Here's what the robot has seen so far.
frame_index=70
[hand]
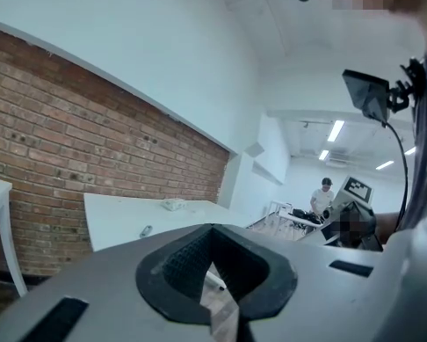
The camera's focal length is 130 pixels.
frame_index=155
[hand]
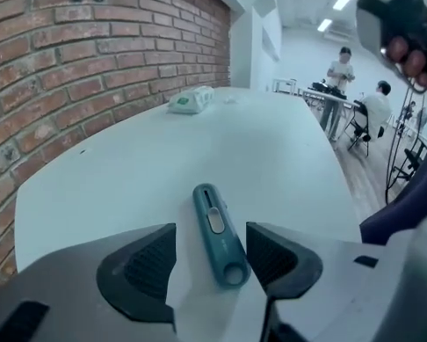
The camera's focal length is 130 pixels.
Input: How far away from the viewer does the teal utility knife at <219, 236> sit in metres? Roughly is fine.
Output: Around 0.1 m.
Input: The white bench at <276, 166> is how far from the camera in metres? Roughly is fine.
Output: Around 0.2 m.
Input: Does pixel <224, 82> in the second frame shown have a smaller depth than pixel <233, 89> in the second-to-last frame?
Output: Yep.
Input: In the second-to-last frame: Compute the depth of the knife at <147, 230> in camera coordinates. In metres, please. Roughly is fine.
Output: Around 0.5 m.
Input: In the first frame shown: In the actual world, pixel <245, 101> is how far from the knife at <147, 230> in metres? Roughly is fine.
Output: Around 1.7 m.
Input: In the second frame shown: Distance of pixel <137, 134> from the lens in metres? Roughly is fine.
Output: Around 0.3 m.
